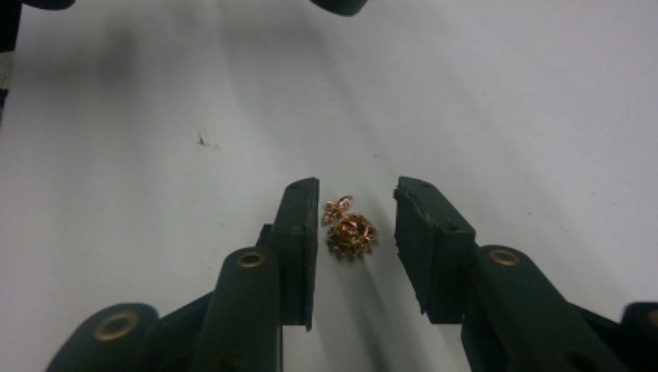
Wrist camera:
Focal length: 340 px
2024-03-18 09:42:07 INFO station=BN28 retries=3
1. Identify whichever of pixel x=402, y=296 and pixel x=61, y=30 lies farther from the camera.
Pixel x=61, y=30
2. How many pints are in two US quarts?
There are 4 US pints in two US quarts.
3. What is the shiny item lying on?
A plain white surface.
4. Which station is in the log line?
The station is BN28.
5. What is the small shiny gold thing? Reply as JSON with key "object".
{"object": "ornament"}
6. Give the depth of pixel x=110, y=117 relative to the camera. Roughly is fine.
About 15 cm
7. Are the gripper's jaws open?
Yes, they're apart.
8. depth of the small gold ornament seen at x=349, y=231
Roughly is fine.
About 11 cm
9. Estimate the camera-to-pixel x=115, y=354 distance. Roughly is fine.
About 5 cm
